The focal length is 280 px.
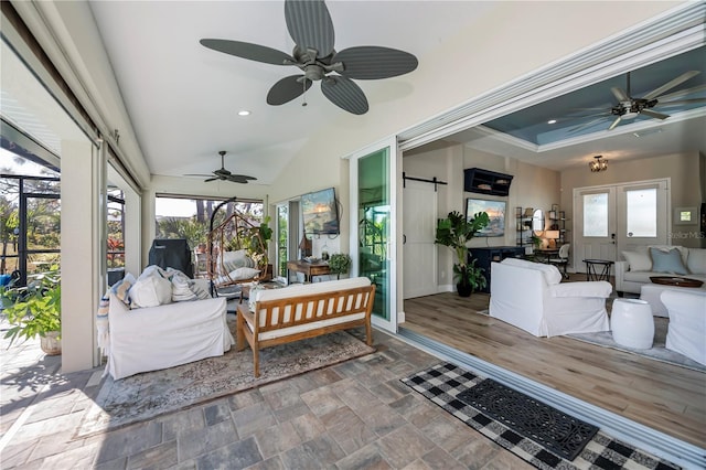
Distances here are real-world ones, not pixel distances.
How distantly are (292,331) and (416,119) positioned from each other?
8.87 ft

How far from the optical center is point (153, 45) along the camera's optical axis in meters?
2.50

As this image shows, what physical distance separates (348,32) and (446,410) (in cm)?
335

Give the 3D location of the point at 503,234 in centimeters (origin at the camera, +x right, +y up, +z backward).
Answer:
(356, 1, -666)

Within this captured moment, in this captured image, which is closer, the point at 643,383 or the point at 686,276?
the point at 643,383

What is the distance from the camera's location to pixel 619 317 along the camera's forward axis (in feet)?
10.0

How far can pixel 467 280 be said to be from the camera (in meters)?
5.31

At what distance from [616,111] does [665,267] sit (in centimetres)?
297

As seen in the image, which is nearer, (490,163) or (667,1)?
(667,1)

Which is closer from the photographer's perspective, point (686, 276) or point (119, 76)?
point (119, 76)

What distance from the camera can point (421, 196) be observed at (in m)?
5.46

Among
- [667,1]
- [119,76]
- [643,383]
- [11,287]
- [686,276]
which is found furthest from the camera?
[686,276]

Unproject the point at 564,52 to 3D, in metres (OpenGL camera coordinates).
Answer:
(1.49, 1.29, -1.98)

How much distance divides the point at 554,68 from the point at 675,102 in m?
2.81

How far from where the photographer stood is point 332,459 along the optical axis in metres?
1.66

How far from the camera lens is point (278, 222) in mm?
8102

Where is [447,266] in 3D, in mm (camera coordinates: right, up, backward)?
(1962, -654, -5848)

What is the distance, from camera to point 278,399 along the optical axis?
2.24 meters

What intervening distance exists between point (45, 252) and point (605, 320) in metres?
7.36

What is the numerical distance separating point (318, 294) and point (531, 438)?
194 cm

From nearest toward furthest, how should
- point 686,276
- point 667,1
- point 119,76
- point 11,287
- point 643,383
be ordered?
point 667,1, point 643,383, point 119,76, point 11,287, point 686,276

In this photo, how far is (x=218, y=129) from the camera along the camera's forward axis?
14.7 feet

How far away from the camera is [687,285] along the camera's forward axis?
3.78 metres
